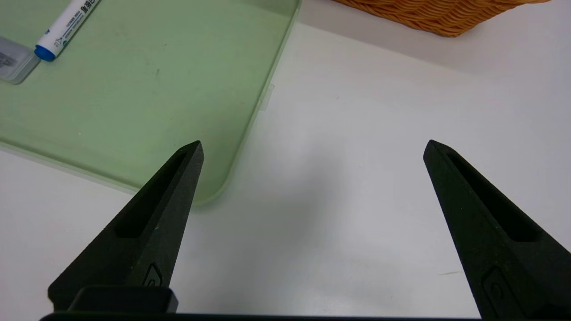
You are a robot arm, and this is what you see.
Could you figure out which of the surface at (287, 269) and the orange basket @ (445, 18) is farther away? Use a full sentence.
Comparing the surface at (287, 269) with the orange basket @ (445, 18), the object at greater depth is the orange basket @ (445, 18).
Could you figure out which of the surface at (391, 304) and the surface at (234, 92) is farther away? Use a full sentence.
Comparing the surface at (391, 304) with the surface at (234, 92), the object at greater depth is the surface at (234, 92).
Could you figure out which of the surface at (336, 308) and the surface at (286, 105) is farther away? Use a full sentence.
Comparing the surface at (336, 308) with the surface at (286, 105), the object at greater depth is the surface at (286, 105).
How far into the scene is the surface at (293, 261), counting from the camera? Measure in centimeters. Use a full sentence.
The camera is separated from the surface at (293, 261) by 23.2 cm.
How far does the orange basket @ (445, 18) sit from the surface at (336, 308)? Measure in centimeters. Use a full sentence.
The 3D distance between the surface at (336, 308) and the orange basket @ (445, 18) comes to 29.2 cm.
